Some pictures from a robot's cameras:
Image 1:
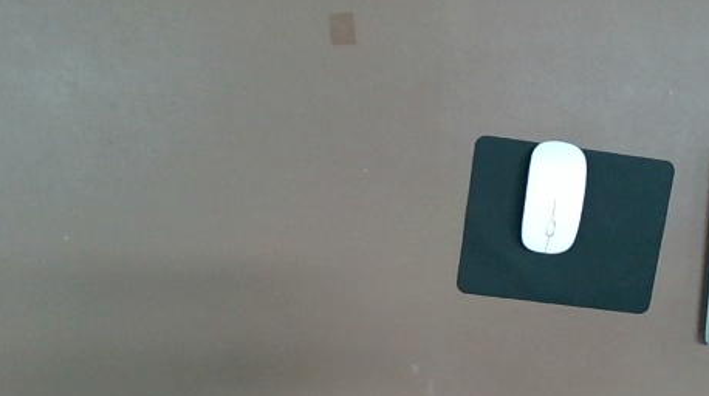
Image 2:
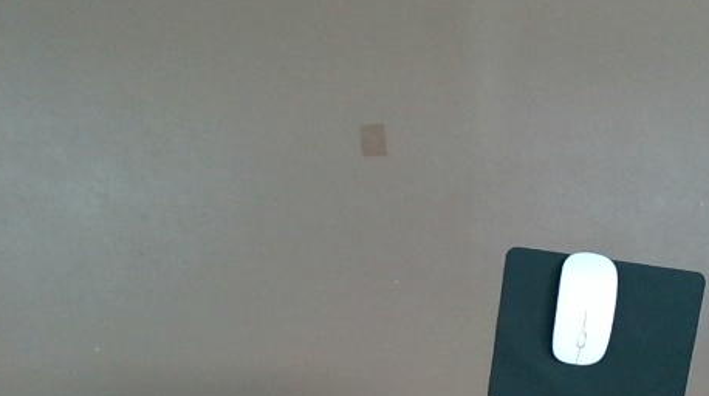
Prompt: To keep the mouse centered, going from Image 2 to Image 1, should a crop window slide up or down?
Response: up

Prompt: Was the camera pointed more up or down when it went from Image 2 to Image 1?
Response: down

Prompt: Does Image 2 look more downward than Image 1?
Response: no

